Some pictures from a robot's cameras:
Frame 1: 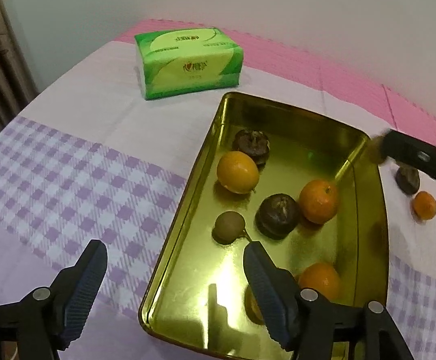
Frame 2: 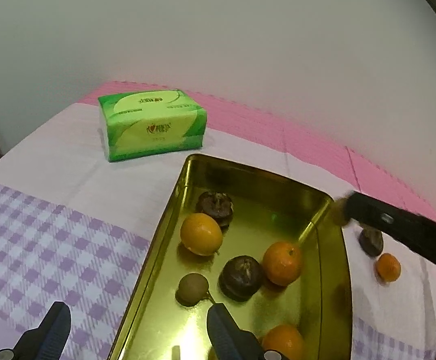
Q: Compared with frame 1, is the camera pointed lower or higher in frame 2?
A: Higher
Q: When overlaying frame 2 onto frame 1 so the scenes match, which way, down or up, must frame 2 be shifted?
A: Up
